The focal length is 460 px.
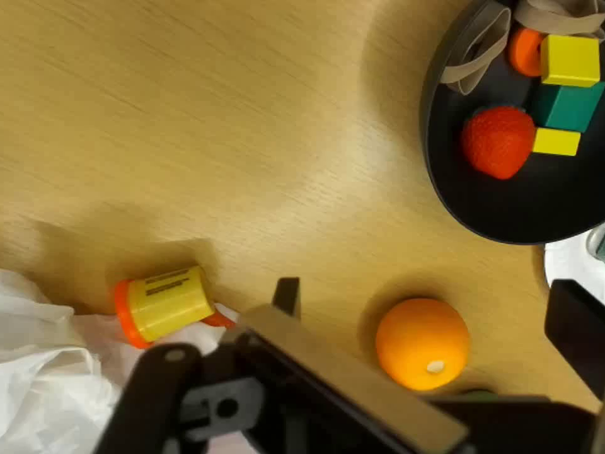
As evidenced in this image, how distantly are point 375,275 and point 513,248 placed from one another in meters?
0.118

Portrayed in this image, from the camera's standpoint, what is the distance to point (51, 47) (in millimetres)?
286

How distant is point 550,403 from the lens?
0.091 meters

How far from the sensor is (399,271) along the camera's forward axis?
14.99 inches

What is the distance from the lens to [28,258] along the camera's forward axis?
1.170 ft

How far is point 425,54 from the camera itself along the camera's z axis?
0.968 ft

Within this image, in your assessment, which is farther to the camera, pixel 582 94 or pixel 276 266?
pixel 276 266

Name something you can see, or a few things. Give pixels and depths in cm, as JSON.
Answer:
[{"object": "table", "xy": [236, 139], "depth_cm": 31.8}, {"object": "black bowl", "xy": [518, 212], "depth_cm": 32.1}, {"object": "yellow tub", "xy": [169, 306], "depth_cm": 33.4}]

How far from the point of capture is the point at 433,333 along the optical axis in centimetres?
35.8

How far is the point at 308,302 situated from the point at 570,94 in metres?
0.249

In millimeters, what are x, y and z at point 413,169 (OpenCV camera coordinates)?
(81, -42, 335)

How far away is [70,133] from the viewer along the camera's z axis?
312mm

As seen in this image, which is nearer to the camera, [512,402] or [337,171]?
[512,402]

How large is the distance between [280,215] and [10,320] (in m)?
0.189

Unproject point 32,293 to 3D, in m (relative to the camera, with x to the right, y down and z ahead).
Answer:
(-0.182, 0.045, 0.329)

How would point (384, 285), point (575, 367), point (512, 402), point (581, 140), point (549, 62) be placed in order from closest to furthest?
point (512, 402) → point (575, 367) → point (549, 62) → point (581, 140) → point (384, 285)

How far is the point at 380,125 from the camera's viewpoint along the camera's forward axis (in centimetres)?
31.7

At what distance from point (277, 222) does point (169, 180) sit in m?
0.082
